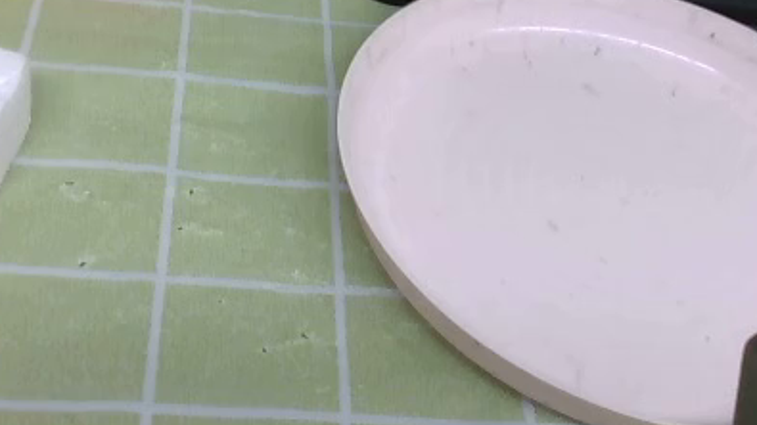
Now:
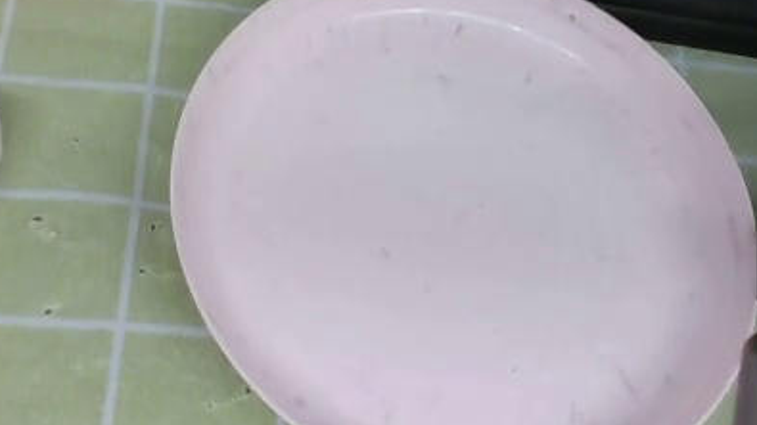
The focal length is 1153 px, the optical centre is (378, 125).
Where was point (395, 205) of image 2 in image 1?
[442, 176]
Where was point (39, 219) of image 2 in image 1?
[70, 183]
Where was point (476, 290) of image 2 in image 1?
[536, 249]
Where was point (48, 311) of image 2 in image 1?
[83, 263]
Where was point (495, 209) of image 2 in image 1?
[546, 180]
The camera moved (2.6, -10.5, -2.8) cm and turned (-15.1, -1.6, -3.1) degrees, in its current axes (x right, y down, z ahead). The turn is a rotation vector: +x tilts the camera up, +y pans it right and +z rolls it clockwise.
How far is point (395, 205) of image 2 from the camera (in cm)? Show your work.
In image 1: (442, 176)
Lens distortion: small
Without the rotation = (442, 176) rotated by (15.1, 1.6, 3.1) degrees = (482, -128)
Shift in y = -128 − 205 = -333 px
Pixels from centre = -128 − 125 = -253 px
Depth = (focal length × move down − pixels from centre × move ahead) / shift = (1153 × (-10.5) − (-253) × (-2.8)) / (-333) = (-12106.5 − 708.4) / (-333) = -12814.9 / (-333) = 38.5 cm
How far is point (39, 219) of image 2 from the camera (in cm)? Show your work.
In image 1: (70, 183)
Lens distortion: small
Without the rotation = (70, 183) rotated by (15.1, 1.6, 3.1) degrees = (103, -140)
Shift in y = -140 − 219 = -359 px
Pixels from centre = -140 − 125 = -265 px
Depth = (focal length × move down − pixels from centre × move ahead) / shift = (1153 × (-10.5) − (-265) × (-2.8)) / (-359) = (-12106.5 − 742) / (-359) = -12848.5 / (-359) = 35.8 cm
